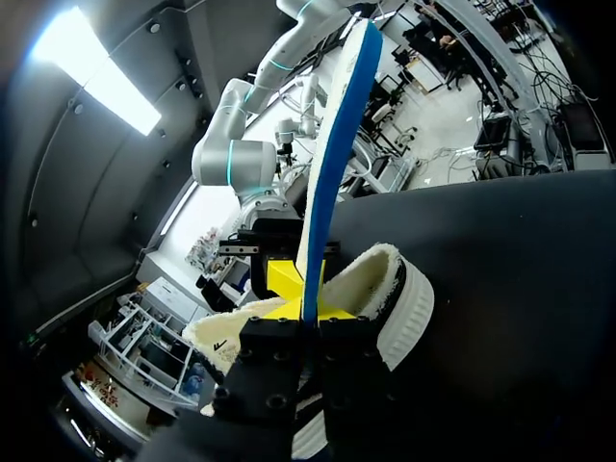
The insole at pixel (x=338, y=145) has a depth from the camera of 0.07 metres.
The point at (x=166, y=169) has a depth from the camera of 3.47 metres.
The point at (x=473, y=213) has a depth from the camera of 0.14 metres.
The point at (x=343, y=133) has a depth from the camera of 0.06 metres.
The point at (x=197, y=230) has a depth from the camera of 4.25 metres.
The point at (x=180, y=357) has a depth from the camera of 2.26 metres.
